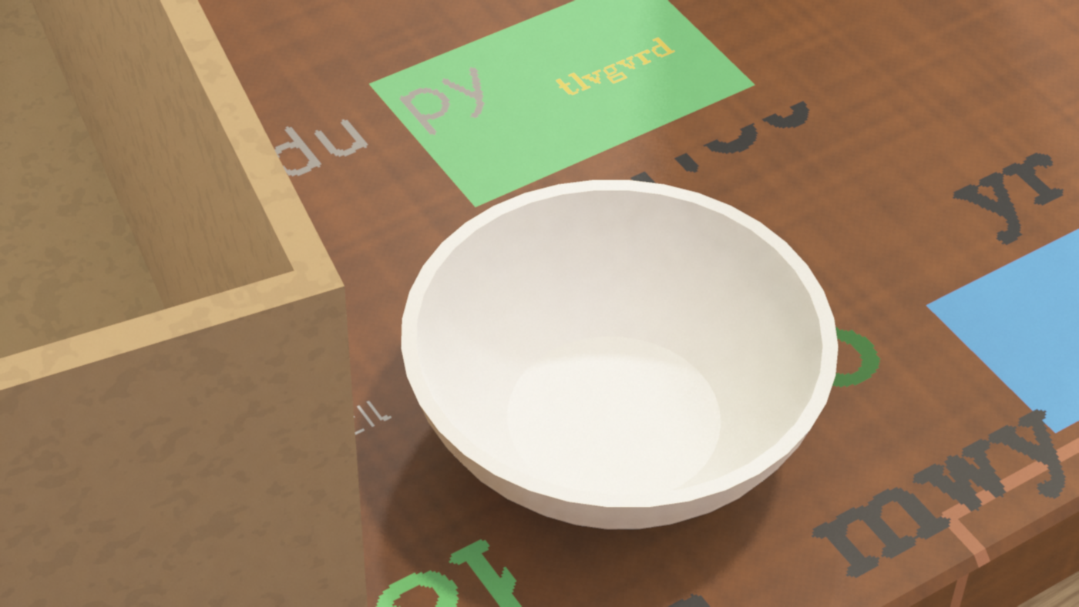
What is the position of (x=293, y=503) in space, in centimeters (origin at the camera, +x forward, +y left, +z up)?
(36.1, 4.0, -3.2)

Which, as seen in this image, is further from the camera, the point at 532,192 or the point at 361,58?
the point at 361,58

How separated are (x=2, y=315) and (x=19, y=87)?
2.89 inches

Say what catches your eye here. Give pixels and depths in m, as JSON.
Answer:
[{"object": "bowl", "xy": [619, 351], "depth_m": 0.475}]

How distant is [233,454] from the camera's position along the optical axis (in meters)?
0.35

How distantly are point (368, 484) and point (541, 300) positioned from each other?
56 mm

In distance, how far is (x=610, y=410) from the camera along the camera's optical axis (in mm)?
464

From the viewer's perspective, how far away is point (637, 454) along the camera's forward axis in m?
0.46

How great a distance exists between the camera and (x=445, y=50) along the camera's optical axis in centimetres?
54.5

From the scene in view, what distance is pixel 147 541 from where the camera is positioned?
1.155ft

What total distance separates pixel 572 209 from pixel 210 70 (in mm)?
128

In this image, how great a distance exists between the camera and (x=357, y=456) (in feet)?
1.51

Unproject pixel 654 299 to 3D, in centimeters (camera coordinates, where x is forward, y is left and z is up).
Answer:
(47.8, -2.5, 0.1)

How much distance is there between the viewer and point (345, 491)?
36.4 cm

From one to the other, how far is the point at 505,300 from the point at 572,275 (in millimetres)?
16

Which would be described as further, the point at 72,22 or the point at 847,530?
the point at 72,22

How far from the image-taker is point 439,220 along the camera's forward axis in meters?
0.51
